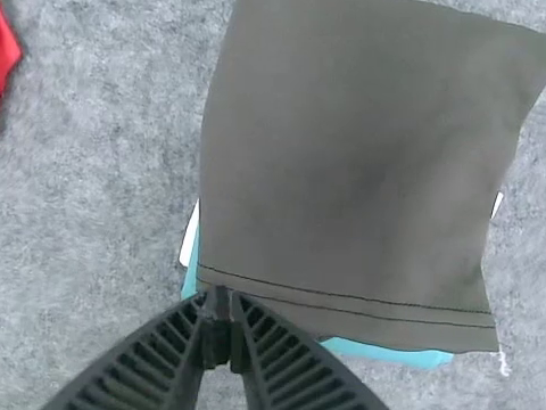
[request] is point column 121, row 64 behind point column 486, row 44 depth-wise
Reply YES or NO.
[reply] YES
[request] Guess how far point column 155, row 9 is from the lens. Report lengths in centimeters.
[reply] 29.3
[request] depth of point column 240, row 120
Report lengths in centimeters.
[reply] 23.8
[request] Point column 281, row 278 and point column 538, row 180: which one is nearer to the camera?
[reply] point column 281, row 278
